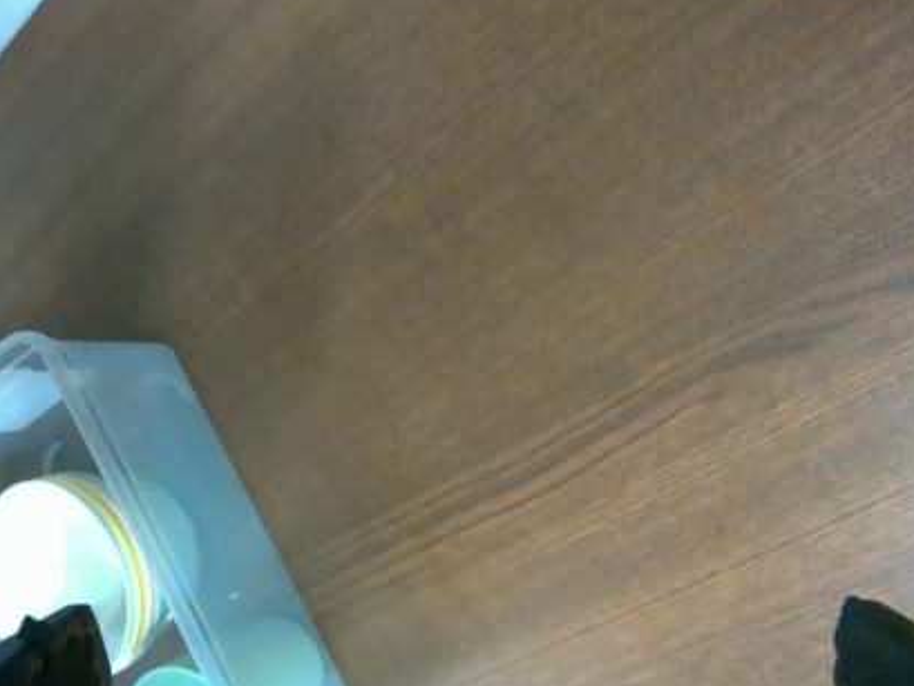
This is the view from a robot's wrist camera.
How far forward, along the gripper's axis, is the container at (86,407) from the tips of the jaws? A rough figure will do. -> Approximately 0.24 m.
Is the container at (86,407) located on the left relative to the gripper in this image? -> yes
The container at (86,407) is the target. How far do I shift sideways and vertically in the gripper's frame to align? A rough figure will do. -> Left by 0.18 m and down by 0.09 m.
